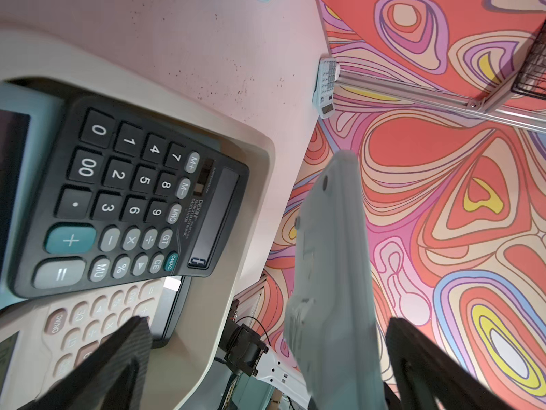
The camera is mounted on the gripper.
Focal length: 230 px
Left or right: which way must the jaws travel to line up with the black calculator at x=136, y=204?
Should be left.

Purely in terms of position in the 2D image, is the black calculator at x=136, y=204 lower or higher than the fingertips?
The black calculator at x=136, y=204 is higher in the 2D image.

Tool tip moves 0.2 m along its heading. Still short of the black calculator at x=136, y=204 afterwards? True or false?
False

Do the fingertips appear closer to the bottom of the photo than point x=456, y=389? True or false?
False.

